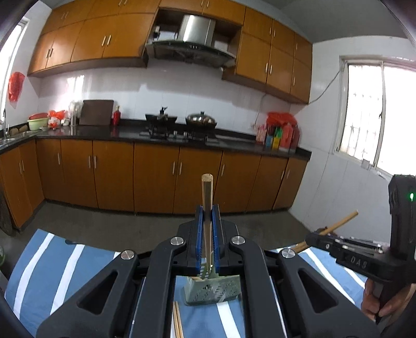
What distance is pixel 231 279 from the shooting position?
0.231 m

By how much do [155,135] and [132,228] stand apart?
847mm

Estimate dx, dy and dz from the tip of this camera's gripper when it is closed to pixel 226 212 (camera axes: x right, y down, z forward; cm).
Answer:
(20.4, 42.8, 152.0)

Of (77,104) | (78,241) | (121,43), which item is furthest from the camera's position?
(77,104)

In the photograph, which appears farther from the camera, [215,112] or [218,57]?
[215,112]

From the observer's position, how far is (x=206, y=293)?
0.244 m

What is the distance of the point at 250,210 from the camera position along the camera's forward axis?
1.725 meters

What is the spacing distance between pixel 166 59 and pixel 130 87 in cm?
49.6

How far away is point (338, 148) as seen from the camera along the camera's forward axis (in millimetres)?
1360

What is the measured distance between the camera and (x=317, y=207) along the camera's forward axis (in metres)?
1.508

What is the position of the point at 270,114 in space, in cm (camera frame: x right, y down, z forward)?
(82.5, -71.8, 191.9)

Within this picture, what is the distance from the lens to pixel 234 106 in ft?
6.003

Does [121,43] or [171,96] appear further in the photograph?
[171,96]

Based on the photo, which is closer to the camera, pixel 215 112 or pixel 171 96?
pixel 171 96

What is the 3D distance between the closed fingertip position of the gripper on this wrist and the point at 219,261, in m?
0.066

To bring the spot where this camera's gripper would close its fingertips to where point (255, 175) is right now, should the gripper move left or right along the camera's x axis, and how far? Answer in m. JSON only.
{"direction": "right", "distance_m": 0.480}

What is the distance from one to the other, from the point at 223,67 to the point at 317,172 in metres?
1.638

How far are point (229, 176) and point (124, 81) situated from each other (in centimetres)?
150.8

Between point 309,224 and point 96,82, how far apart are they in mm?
3016

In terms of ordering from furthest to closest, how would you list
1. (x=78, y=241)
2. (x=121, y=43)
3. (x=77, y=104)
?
(x=77, y=104) → (x=121, y=43) → (x=78, y=241)

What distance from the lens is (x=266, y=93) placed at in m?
1.838

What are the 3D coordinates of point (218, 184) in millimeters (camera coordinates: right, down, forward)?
(101, 148, 1489)

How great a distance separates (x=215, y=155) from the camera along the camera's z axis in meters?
1.378

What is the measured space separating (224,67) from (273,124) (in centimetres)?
93.0

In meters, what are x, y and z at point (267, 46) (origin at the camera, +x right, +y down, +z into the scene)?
(0.654, -1.346, 1.290)

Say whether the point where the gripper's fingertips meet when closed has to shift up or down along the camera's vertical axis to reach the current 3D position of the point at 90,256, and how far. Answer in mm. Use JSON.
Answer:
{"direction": "down", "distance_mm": 202}

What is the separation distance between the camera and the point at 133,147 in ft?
3.813
